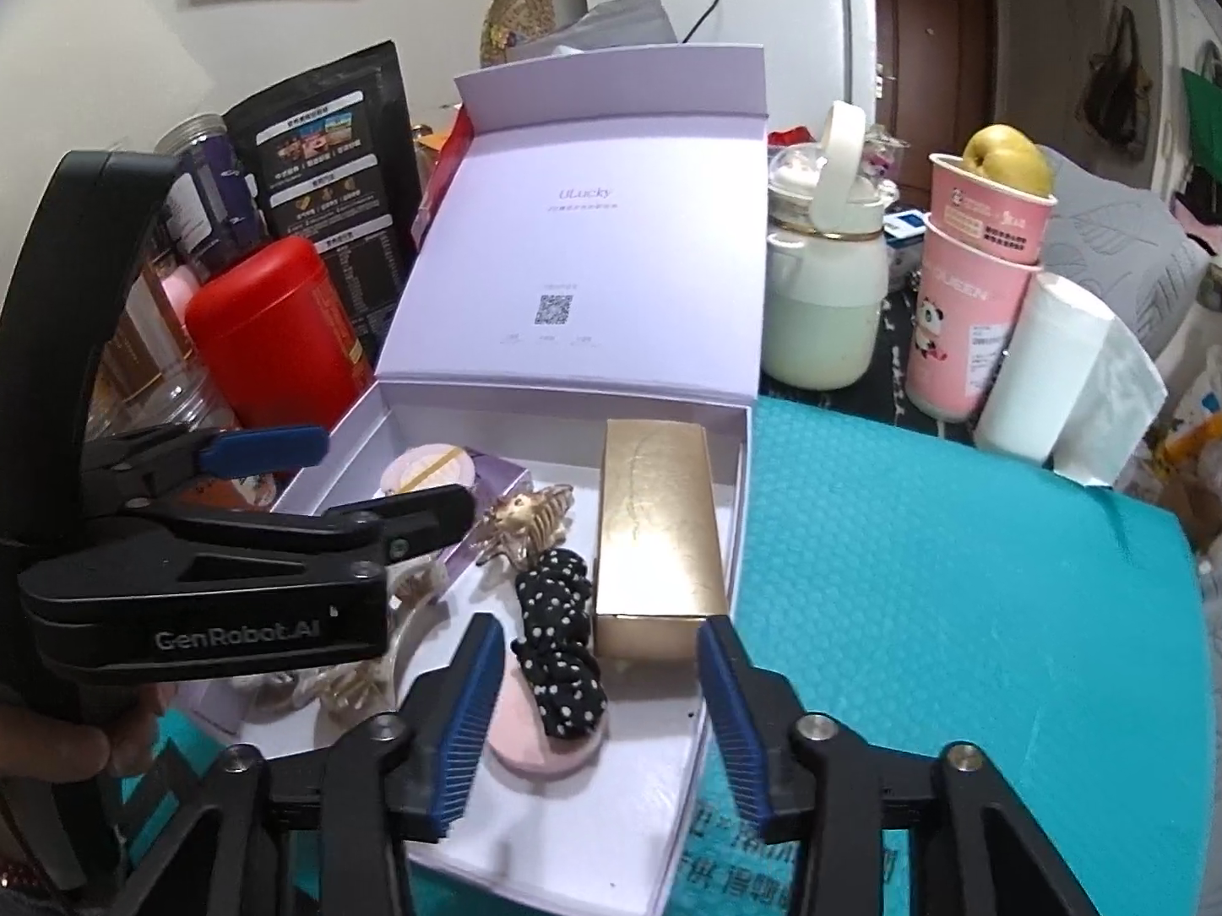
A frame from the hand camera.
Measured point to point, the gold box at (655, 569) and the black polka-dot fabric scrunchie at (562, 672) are 5 cm apart.
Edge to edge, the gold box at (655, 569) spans 4 cm.
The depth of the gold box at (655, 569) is 18 cm.
